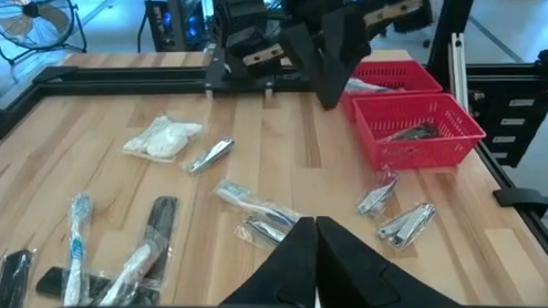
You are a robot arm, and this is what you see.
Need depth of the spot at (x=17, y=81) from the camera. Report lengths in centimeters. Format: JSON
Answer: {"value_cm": 269.6}
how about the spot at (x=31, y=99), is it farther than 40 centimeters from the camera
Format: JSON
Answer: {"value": true}
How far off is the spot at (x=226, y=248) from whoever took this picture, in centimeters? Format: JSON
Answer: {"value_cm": 39.7}
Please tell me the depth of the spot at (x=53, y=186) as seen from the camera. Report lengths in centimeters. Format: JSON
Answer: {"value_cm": 48.6}
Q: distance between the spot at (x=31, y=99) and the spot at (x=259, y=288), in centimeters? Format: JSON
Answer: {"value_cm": 74.5}
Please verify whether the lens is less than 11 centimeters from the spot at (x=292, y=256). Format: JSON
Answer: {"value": true}
